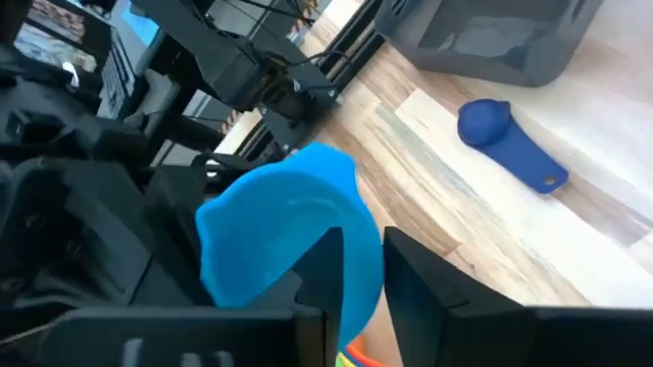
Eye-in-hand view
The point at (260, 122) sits 23.5 in from the camera.
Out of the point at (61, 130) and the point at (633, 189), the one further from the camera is the point at (633, 189).
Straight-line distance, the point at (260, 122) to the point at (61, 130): 18.9 in.
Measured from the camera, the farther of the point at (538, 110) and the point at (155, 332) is the point at (538, 110).
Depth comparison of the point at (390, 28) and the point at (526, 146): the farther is the point at (390, 28).
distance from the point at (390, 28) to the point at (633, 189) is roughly 11.4 in
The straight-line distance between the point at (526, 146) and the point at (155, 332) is 13.9 in.
